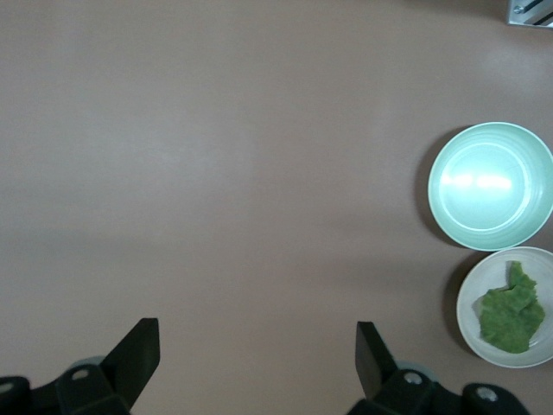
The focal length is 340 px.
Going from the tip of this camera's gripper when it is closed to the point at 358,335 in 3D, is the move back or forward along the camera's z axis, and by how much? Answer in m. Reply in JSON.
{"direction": "back", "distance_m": 0.020}

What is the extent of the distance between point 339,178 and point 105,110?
0.390 meters

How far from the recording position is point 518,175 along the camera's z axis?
52.7cm

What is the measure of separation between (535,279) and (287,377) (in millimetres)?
437

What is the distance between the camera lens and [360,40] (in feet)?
1.706

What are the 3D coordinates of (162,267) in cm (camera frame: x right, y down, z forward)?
(-19.4, 9.3, 55.4)

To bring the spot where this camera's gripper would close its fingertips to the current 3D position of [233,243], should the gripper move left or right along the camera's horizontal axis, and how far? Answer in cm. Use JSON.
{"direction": "left", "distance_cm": 6.4}

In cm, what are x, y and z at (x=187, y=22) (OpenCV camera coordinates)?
(-14.5, -29.7, 52.2)

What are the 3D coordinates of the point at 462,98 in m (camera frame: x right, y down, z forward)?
(0.290, -0.179, 0.525)

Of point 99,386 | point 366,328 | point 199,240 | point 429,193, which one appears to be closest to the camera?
point 99,386

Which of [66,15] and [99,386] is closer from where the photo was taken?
[99,386]

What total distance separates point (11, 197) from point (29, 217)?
0.043m

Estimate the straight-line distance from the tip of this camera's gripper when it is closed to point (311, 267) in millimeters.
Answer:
393

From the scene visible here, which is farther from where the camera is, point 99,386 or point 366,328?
point 366,328

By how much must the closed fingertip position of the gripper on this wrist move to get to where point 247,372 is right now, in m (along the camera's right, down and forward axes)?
(-0.044, 0.211, 0.402)

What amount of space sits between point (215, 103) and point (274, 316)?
0.361 meters

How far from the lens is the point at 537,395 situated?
1.848ft

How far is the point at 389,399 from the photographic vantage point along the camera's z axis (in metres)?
0.094

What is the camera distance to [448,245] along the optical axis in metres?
0.545

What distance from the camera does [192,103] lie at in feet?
1.744

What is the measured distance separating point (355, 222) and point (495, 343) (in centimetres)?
30.3

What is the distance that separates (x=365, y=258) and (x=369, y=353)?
438 millimetres

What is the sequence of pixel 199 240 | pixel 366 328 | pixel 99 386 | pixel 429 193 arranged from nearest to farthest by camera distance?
pixel 99 386 → pixel 366 328 → pixel 429 193 → pixel 199 240

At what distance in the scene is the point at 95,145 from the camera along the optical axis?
539 millimetres

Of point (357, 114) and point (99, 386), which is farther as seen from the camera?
point (357, 114)

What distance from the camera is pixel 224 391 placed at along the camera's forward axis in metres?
0.570

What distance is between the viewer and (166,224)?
548 millimetres
